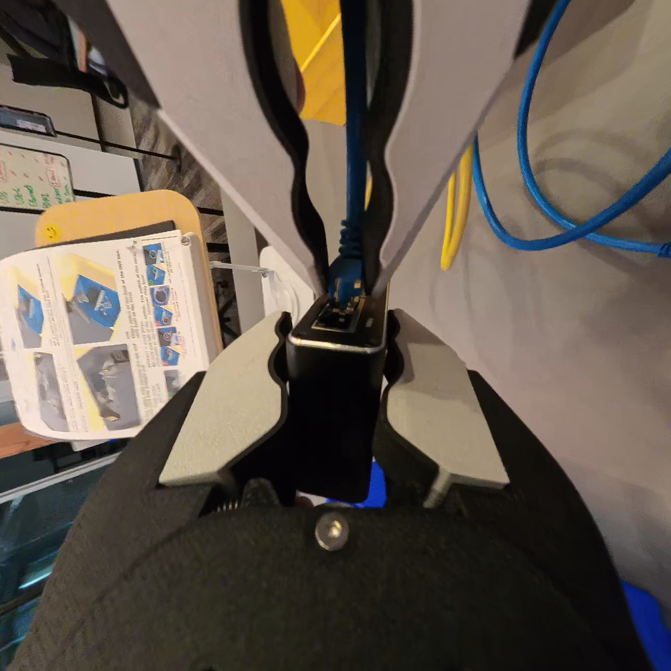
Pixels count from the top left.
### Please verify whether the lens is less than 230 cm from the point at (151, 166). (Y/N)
N.

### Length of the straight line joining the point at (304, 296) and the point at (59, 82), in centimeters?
The distance is about 323.7 cm.

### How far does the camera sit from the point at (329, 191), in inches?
The point at (329, 191) sits about 15.9 in away.

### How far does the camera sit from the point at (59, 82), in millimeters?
Maybe 2151 mm.

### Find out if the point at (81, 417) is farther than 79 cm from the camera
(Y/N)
N.

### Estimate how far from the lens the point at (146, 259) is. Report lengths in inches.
The depth is 15.3 in.

